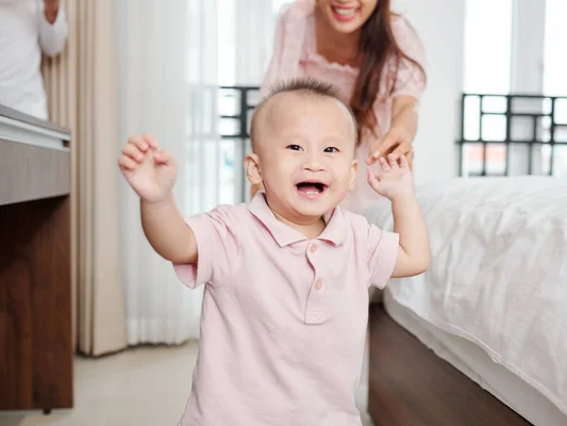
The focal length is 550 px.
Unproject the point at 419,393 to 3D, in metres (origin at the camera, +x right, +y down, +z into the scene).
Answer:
(0.29, 0.39, 1.19)

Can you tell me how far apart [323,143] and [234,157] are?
5.83 feet

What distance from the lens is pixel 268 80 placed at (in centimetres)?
165

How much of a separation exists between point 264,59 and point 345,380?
1886 mm

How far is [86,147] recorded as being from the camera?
2241 mm

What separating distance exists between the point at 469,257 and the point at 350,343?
29cm

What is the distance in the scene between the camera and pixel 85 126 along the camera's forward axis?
7.33 feet

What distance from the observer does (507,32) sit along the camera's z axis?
3.05 m

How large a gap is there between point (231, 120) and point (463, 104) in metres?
1.23

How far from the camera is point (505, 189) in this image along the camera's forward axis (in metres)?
1.07

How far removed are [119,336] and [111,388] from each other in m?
0.40

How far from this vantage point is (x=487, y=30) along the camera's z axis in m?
3.00

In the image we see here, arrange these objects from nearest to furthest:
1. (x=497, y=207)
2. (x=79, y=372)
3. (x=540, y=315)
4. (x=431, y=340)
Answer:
(x=540, y=315), (x=497, y=207), (x=431, y=340), (x=79, y=372)

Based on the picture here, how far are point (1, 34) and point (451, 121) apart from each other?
203 cm

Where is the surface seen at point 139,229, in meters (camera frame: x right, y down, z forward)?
(-0.62, 0.07, 2.36)

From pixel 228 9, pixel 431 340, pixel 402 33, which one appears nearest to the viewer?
pixel 431 340

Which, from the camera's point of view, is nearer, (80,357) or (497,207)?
(497,207)

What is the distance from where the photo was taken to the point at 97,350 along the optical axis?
2.21 metres

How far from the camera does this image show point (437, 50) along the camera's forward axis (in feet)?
9.01

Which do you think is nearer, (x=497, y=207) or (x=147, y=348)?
(x=497, y=207)

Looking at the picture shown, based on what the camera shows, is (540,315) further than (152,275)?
No

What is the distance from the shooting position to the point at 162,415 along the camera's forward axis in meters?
1.66

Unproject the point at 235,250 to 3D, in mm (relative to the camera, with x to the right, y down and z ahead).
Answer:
(-69, 54, 789)
